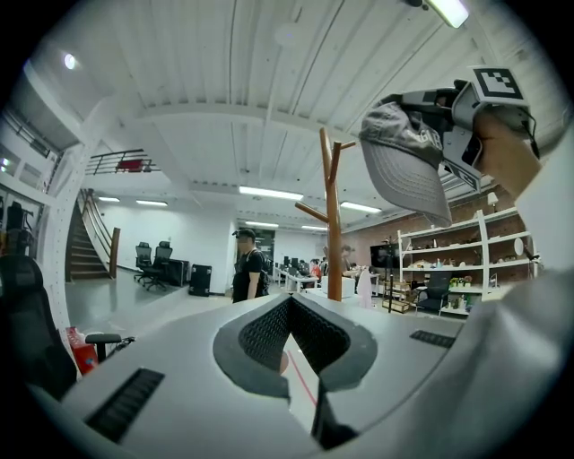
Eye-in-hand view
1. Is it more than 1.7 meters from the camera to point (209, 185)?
Yes.
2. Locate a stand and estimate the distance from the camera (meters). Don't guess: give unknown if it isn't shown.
(333, 220), 0.3 meters
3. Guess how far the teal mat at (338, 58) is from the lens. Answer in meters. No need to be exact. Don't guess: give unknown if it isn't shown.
unknown
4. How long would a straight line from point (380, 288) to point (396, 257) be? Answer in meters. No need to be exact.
1.0 meters.
